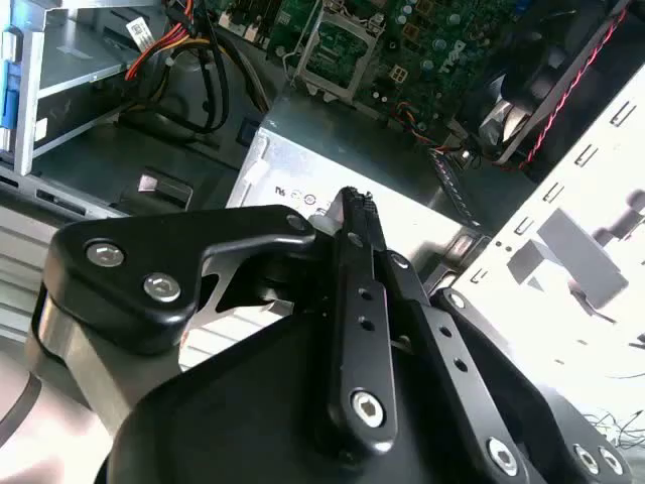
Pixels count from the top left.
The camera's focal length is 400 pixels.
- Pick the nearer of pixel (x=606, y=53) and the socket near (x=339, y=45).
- Pixel (x=606, y=53).
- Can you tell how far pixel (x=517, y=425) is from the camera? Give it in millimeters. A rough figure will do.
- Approximately 89 millimetres.
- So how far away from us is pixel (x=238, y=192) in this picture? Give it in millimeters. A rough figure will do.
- Approximately 224 millimetres.
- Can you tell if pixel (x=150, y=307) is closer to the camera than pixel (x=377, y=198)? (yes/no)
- Yes.
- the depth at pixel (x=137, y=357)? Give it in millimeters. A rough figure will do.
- Approximately 72 millimetres.
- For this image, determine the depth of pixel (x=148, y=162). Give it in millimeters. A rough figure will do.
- Approximately 322 millimetres.
